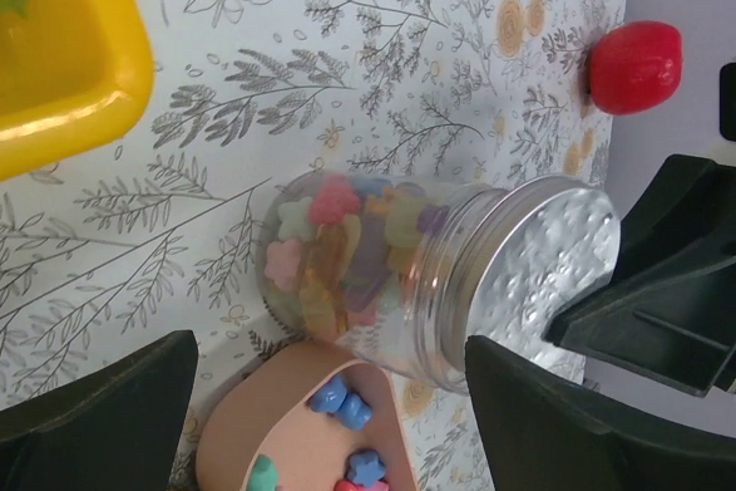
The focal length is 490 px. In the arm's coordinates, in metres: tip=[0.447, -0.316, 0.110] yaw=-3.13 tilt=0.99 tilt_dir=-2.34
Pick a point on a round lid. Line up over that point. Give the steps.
Round lid: pixel (546, 249)
Spot straight below the gripper: (182, 295)
Offset right in the image ≈ 0.081 m
Offset up in the image ≈ 0.024 m
Image right, in the arm's axes = (cos(yaw), sin(yaw)) = (cos(-3.13), sin(-3.13)) = (-1.000, -0.012)
Image up, in the arm's axes = (-sin(yaw), cos(yaw)) = (0.012, -1.000)
Move = offset right · image right + offset up · image up = 0.081 · (-1.000, -0.012) + 0.024 · (0.012, -1.000) = (-0.081, -0.025) m
New position = tip + move = (0.447, -0.316) + (-0.081, -0.025) = (0.366, -0.341) m
Distance to move = √((-0.081)² + (-0.025)²) = 0.085 m
Lined up already (within 0.02 m)? 0.085 ≥ 0.02, so no
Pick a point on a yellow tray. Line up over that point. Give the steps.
Yellow tray: pixel (44, 86)
Spot straight below the gripper: (182, 295)
Offset right in the image ≈ -0.059 m
Offset up in the image ≈ 0.072 m
Image right, in the arm's axes = (cos(yaw), sin(yaw)) = (cos(-3.13), sin(-3.13)) = (-1.000, -0.012)
Image up, in the arm's axes = (-sin(yaw), cos(yaw)) = (0.012, -1.000)
Move = offset right · image right + offset up · image up = -0.059 · (-1.000, -0.012) + 0.072 · (0.012, -1.000) = (0.060, -0.071) m
New position = tip + move = (0.447, -0.316) + (0.060, -0.071) = (0.507, -0.387) m
Distance to move = √(0.060² + (-0.071)²) = 0.093 m
Lined up already (within 0.02 m)? 0.093 ≥ 0.02, so no
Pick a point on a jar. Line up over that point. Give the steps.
Jar: pixel (391, 269)
Spot straight below the gripper: (182, 295)
Offset right in the image ≈ 0.046 m
Offset up in the image ≈ 0.015 m
Image right, in the arm's axes = (cos(yaw), sin(yaw)) = (cos(-3.13), sin(-3.13)) = (-1.000, -0.012)
Image up, in the arm's axes = (-sin(yaw), cos(yaw)) = (0.012, -1.000)
Move = offset right · image right + offset up · image up = 0.046 · (-1.000, -0.012) + 0.015 · (0.012, -1.000) = (-0.046, -0.016) m
New position = tip + move = (0.447, -0.316) + (-0.046, -0.016) = (0.401, -0.332) m
Distance to move = √((-0.046)² + (-0.016)²) = 0.049 m
Lined up already (within 0.02 m)? 0.049 ≥ 0.02, so no
